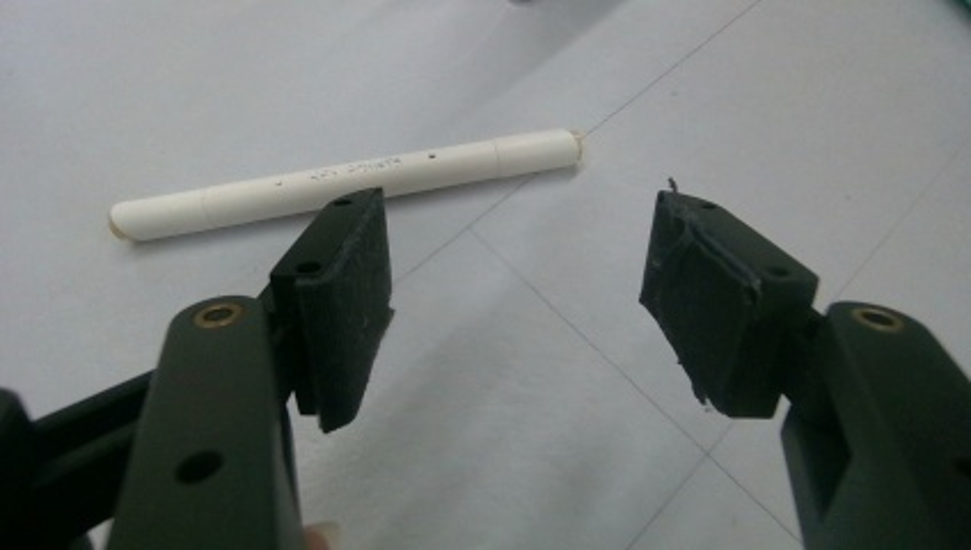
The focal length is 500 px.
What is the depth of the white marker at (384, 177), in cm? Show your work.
Actual size ≈ 14.5 cm
Edges: (110, 225), (579, 143)
Size in pixels = √((579 − 110)² + (225 − 143)²) = 476 px
Distance = focal length × actual size / size in pixels = 500 × 14.5 / 476 = 15.2 cm
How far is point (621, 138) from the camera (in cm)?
17.2
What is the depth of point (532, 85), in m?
0.183
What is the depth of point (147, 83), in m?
0.185
